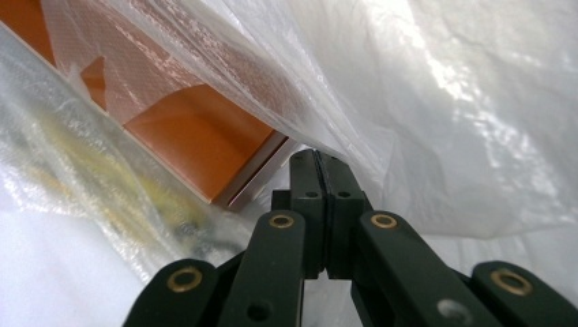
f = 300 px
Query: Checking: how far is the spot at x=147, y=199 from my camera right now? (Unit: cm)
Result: 12.7 cm
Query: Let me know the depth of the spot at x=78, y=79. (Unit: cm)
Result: 12.5 cm
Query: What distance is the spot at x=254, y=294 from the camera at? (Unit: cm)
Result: 5.0 cm
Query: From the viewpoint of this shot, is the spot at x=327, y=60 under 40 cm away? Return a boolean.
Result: true
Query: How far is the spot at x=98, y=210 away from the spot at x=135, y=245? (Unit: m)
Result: 0.029 m
